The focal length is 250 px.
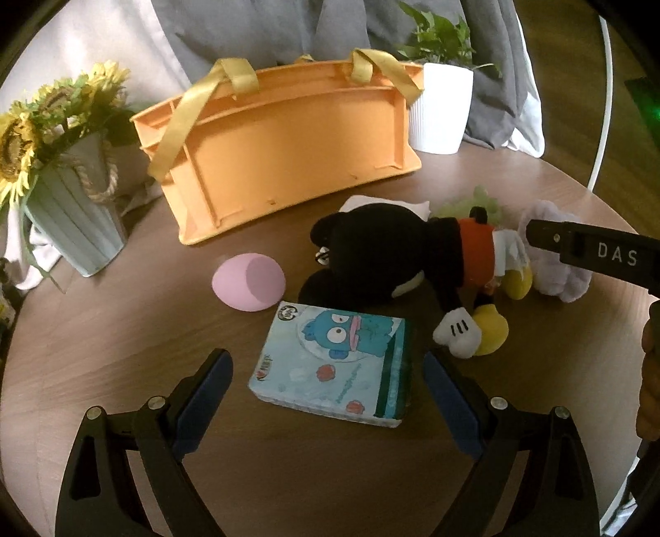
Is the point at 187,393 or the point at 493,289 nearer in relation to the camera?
the point at 187,393

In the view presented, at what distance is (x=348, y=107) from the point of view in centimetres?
19.9

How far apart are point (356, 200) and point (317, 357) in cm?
17.5

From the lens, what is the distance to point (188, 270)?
0.678 ft

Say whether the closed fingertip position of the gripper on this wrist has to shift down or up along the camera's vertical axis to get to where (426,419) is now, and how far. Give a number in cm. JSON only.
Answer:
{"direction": "down", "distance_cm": 3.7}

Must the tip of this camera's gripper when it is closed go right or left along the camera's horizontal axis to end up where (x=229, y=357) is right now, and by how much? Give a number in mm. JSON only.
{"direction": "left", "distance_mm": 43}

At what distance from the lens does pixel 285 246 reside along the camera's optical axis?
0.211 metres

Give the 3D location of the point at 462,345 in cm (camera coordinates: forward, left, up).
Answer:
(10.8, -6.6, -3.2)

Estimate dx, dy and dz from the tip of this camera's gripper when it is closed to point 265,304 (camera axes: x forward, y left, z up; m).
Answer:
(0.021, 0.037, 0.020)

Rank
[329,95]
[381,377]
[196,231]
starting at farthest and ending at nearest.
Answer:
1. [196,231]
2. [329,95]
3. [381,377]

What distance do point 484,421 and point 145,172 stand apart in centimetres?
50.3

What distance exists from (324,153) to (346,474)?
0.837 ft

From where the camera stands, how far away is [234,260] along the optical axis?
154mm

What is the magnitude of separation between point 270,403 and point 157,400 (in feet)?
0.228

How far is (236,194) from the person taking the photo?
21.8 centimetres

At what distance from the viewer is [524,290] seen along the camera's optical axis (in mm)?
133

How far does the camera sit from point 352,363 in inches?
4.23

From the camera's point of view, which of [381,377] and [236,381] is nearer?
[381,377]

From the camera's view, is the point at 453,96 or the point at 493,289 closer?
the point at 493,289

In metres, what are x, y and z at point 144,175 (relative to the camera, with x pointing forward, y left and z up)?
(0.327, 0.314, 0.180)

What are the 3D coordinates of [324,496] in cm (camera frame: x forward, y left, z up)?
(8.8, 0.1, -10.3)

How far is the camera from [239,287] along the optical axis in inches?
5.75

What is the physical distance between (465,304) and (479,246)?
0.164ft

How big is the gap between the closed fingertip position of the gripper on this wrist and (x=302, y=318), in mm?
20

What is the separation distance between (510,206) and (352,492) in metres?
0.312

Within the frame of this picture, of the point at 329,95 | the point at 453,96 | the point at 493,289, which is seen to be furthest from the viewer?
the point at 453,96

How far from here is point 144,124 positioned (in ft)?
0.418
